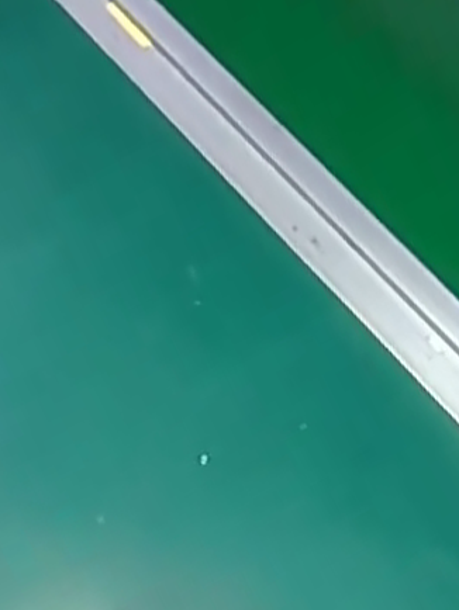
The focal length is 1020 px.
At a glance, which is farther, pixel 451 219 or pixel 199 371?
pixel 451 219

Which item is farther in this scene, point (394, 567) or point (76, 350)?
point (76, 350)

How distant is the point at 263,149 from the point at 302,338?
10.7cm

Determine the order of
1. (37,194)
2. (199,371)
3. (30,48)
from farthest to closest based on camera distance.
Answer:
1. (30,48)
2. (37,194)
3. (199,371)

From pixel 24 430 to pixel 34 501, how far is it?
0.095 feet

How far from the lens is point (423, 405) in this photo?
392 mm

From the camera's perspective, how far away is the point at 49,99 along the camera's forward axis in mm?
493

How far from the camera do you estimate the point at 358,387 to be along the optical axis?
0.40m

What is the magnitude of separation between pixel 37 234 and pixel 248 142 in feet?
0.35

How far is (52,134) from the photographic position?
48.1 centimetres

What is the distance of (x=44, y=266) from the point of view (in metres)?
0.45

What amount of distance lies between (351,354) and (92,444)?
0.11 meters

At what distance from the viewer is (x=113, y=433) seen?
0.41 meters

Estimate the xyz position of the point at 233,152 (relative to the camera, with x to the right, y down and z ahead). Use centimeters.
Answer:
(0.2, -6.9, 48.2)

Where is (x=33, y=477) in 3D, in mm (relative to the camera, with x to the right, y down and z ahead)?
(-76, 67, 396)

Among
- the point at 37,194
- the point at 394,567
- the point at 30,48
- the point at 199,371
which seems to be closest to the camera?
the point at 394,567

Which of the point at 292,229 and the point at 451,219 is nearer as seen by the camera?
the point at 292,229

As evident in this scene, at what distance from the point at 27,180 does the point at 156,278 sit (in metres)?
0.07

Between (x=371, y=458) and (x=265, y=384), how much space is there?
5.3 cm

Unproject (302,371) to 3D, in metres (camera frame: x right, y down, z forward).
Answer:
(0.029, 0.027, 0.410)

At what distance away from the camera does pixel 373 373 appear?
0.40 metres

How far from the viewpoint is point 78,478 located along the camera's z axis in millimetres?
396

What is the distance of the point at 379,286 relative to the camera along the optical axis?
430mm
